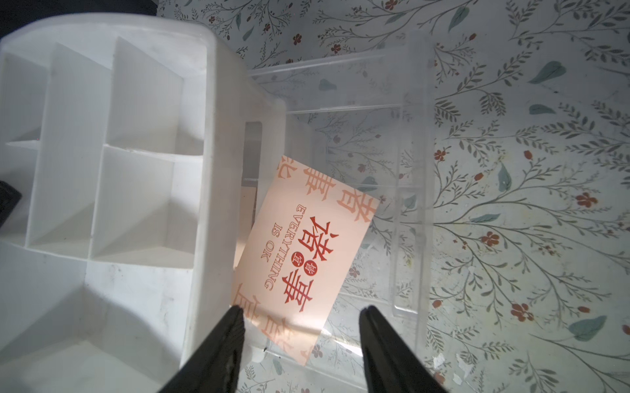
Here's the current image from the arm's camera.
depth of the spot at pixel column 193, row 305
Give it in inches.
Approx. 4.9 in.
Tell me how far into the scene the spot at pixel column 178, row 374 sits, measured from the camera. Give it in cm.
Approx. 6.2 cm.
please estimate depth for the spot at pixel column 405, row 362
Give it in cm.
Approx. 6.4 cm.
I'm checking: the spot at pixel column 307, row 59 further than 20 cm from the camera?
Yep.
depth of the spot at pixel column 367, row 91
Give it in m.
Approx. 0.321 m.
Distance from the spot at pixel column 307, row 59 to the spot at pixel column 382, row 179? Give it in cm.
Approx. 21.9 cm.
